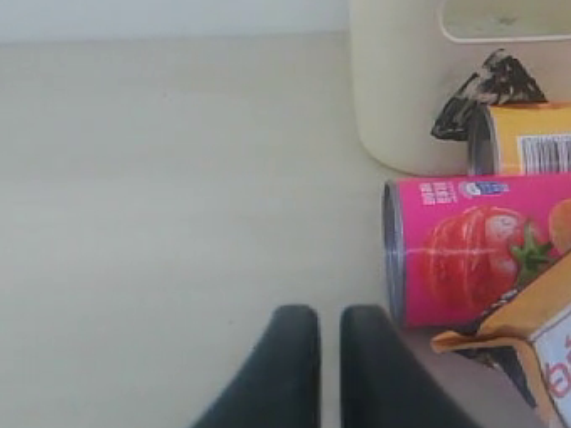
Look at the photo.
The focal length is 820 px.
### Which one's nearer, the surface at (340, 214) or the pink tube located at (521, 249)?
The pink tube located at (521, 249)

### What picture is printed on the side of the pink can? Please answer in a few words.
Red tomatoes with green leaves

### Not the pixel distance, the real one: how far is the surface at (242, 422) from the pink tube located at (521, 249)?
26.5cm

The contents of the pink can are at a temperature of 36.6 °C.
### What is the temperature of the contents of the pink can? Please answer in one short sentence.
The contents of the pink can are at 36.6 °C.

### what is the distance from camera to the surface at (31, 207) minus the distance to the surface at (242, 422)
41.5cm

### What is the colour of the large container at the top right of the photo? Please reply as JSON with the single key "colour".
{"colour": "cream"}

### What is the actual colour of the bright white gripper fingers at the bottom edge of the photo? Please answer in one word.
Black

